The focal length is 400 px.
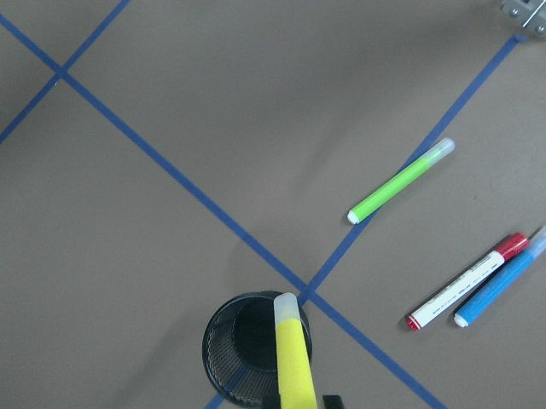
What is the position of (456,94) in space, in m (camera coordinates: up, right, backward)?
(0.123, 0.202, -0.435)

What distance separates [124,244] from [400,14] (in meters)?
0.413

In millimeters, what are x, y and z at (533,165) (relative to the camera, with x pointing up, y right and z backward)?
(42, 273, -414)

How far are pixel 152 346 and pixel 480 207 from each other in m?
0.378

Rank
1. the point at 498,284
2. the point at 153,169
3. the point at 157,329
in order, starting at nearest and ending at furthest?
the point at 498,284 < the point at 157,329 < the point at 153,169

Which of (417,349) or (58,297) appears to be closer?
(417,349)

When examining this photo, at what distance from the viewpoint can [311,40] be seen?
1.522ft

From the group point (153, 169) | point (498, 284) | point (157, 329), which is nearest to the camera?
point (498, 284)

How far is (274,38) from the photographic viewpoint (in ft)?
1.540

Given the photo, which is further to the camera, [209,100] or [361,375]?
[209,100]

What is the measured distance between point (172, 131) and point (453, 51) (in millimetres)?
332

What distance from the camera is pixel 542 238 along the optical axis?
15.40 inches

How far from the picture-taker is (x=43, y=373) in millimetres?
434

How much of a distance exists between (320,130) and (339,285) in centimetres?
17.2

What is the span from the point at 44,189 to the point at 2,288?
0.123 m

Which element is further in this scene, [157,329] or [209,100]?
[209,100]

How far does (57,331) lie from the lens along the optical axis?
1.445 feet

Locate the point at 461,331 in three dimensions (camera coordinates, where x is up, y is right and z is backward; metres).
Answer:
(-0.125, 0.188, -0.396)

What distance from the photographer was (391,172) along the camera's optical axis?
430 mm

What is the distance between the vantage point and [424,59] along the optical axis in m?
0.445

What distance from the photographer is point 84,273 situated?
17.65 inches

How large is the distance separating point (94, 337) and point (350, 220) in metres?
0.308

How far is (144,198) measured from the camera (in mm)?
455
